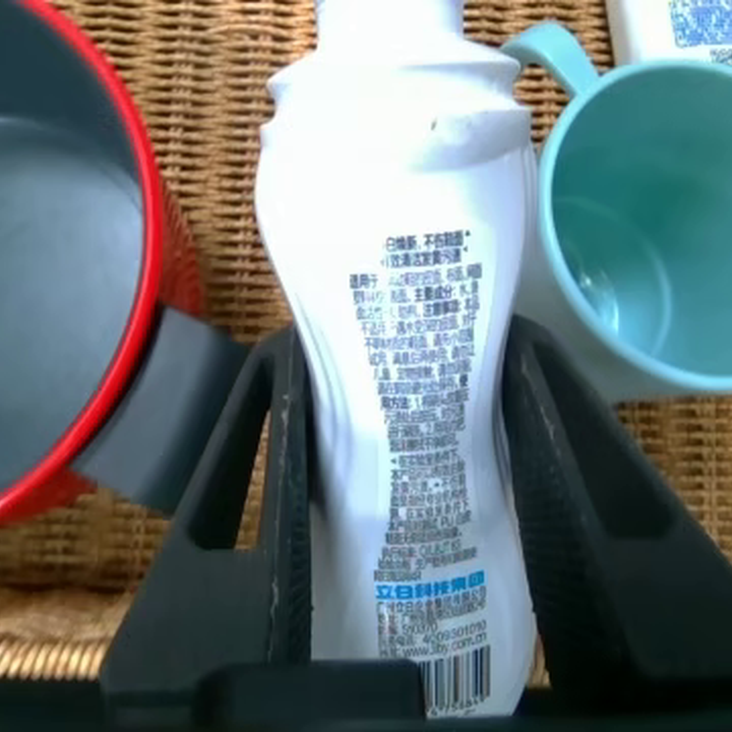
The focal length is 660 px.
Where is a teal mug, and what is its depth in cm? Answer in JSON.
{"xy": [704, 224], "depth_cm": 19.7}
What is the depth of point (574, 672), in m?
0.080
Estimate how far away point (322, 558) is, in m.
0.112
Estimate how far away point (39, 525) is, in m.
0.226
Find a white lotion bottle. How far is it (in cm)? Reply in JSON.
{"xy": [409, 387], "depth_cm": 10.3}
